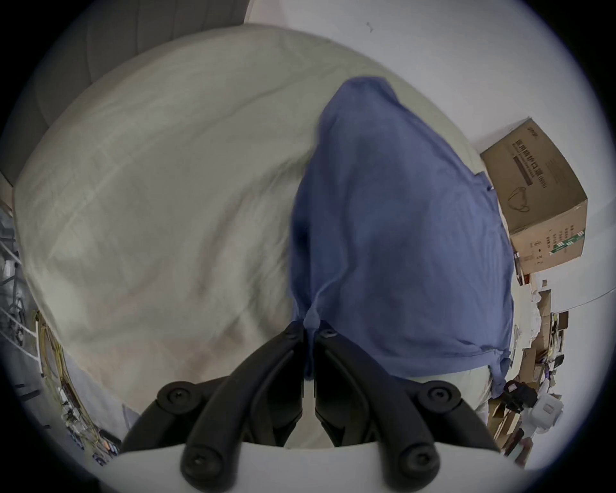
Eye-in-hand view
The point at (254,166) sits 124 millimetres from the camera.
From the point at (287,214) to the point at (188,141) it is 106 millimetres.
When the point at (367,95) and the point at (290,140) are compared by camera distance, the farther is the point at (367,95).
